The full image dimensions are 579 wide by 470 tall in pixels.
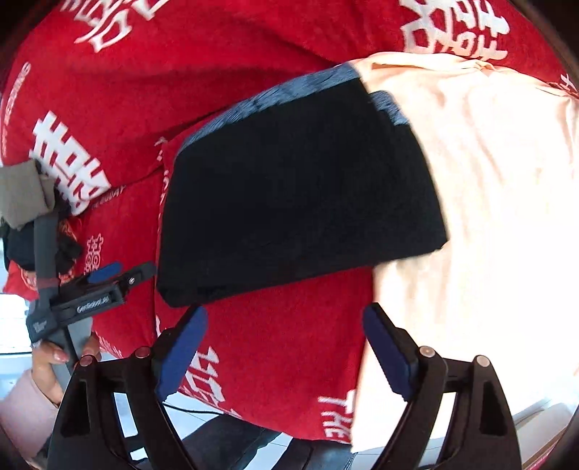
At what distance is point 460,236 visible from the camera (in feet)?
0.51

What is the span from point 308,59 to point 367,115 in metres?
0.14

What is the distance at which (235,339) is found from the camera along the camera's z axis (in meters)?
0.24

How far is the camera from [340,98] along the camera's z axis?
0.17 metres

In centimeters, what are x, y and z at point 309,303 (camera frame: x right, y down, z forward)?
(2.4, 5.5, 20.8)

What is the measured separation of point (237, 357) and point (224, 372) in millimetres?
38

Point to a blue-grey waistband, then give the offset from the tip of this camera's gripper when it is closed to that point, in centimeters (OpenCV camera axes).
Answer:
[275,94], offset (-1.0, -19.0, 5.8)

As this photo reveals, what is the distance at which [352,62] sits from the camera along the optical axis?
0.20 meters

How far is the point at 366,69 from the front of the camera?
8.10 inches

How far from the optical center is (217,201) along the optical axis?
0.705 feet

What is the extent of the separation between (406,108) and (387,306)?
0.732 ft

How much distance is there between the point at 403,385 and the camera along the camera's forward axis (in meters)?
0.06

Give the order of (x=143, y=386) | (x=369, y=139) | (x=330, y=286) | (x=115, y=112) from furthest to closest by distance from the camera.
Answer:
1. (x=115, y=112)
2. (x=330, y=286)
3. (x=369, y=139)
4. (x=143, y=386)

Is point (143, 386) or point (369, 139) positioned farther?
point (369, 139)

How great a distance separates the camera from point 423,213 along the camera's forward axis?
0.504ft

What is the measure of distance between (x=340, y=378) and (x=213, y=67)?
1.273 ft

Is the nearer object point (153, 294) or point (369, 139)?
point (369, 139)

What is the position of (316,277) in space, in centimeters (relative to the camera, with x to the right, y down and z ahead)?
(3.0, 3.0, 20.8)
